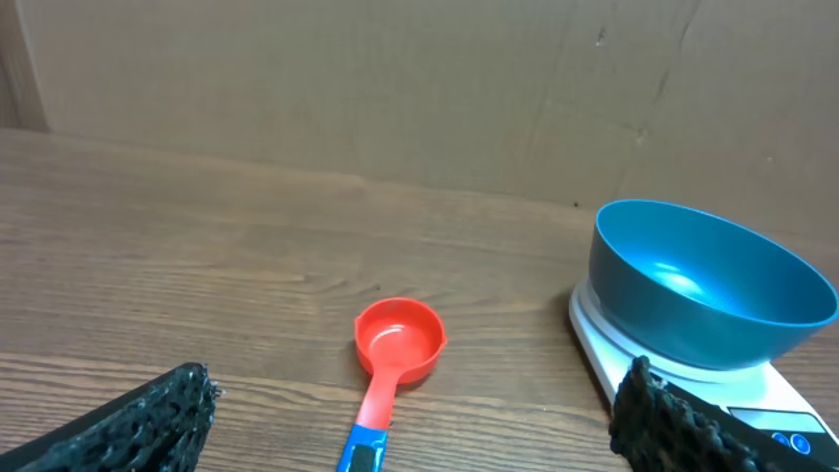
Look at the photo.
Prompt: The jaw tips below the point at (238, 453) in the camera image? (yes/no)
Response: no

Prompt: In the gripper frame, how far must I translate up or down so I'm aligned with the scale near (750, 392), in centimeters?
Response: down: 17.0 centimeters

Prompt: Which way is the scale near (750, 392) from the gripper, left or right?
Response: right

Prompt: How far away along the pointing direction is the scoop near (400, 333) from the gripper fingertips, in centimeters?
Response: 19.2 centimeters

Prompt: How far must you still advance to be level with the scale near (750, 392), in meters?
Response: 0.161 meters

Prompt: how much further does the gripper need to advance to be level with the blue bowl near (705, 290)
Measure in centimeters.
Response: 25.5 centimeters

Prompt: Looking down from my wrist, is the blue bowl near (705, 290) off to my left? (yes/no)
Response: no

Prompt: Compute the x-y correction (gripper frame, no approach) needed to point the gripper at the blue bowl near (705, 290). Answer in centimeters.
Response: right: 26.0 centimeters and down: 14.1 centimeters

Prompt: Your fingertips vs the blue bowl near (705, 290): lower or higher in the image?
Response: lower

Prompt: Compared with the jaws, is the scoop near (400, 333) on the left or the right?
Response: left

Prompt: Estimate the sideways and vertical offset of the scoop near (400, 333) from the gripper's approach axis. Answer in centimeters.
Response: left: 1.5 centimeters and down: 14.0 centimeters

